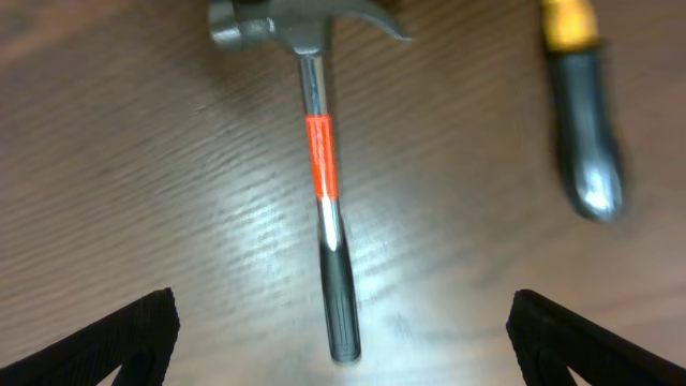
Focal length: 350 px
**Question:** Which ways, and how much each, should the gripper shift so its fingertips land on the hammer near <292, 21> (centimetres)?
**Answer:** Left 1.6 centimetres, up 7.4 centimetres and forward 5.2 centimetres.

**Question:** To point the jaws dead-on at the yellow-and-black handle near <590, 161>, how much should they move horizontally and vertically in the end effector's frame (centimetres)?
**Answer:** Right 9.9 centimetres and up 2.5 centimetres.

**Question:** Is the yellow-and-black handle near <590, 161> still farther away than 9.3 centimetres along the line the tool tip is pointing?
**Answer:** No.

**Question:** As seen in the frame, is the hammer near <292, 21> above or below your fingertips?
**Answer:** Above.

